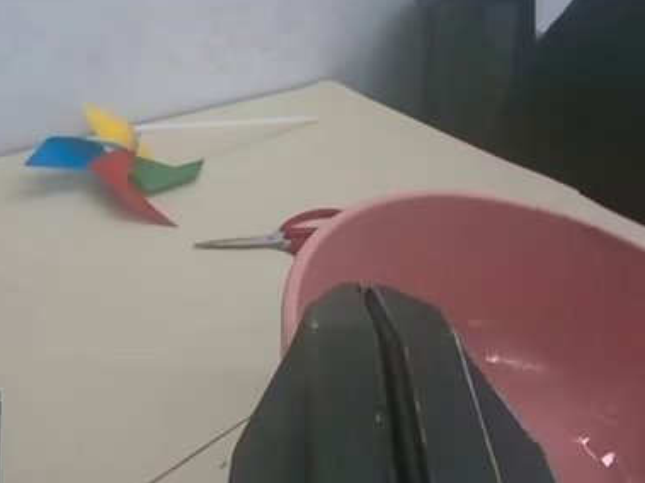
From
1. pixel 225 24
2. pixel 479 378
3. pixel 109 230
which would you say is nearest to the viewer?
pixel 479 378

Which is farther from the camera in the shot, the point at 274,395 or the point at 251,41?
the point at 251,41

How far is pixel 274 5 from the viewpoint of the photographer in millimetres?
867

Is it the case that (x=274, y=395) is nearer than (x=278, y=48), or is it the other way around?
(x=274, y=395)

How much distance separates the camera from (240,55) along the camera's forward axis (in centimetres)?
85.8

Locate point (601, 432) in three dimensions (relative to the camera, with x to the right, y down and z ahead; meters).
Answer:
(0.088, 0.060, 0.209)

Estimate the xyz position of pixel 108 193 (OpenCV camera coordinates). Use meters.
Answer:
(-0.194, -0.044, 0.607)

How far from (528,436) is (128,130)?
676 mm

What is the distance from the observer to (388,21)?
3.517ft

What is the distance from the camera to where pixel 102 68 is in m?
0.712

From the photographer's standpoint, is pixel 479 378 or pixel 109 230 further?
pixel 109 230

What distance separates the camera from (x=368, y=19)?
103.0 cm

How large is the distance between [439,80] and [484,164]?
297 mm

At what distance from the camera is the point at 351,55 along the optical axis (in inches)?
40.75

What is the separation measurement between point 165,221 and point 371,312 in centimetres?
51.1

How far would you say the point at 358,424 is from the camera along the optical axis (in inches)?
2.46

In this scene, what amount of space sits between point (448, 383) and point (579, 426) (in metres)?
0.164

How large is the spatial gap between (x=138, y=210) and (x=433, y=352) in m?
0.535

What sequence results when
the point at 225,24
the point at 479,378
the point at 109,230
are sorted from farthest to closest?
the point at 225,24 → the point at 109,230 → the point at 479,378

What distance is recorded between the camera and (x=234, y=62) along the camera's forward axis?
85.4 centimetres

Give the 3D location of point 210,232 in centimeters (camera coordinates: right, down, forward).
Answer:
(-9.6, -0.8, 57.6)

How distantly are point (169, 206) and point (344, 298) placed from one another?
0.535m

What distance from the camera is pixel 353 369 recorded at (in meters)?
0.069
